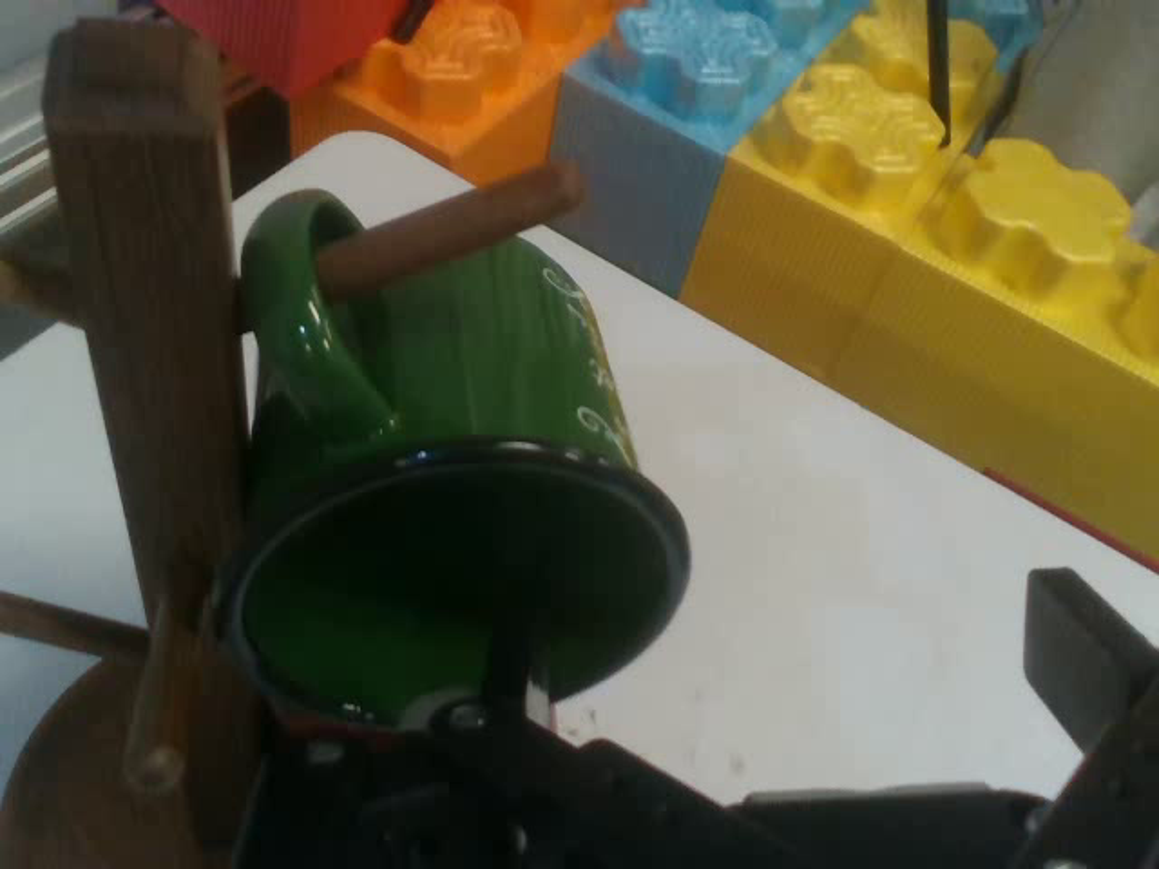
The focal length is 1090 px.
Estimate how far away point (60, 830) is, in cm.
35.9
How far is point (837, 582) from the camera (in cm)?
50.4
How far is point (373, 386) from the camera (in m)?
0.188
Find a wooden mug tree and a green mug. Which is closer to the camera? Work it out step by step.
Wooden mug tree: pixel (134, 773), depth: about 17.2 cm
Green mug: pixel (448, 538), depth: about 24.6 cm
Comparison: 17.2 < 24.6
Closer to the camera: wooden mug tree
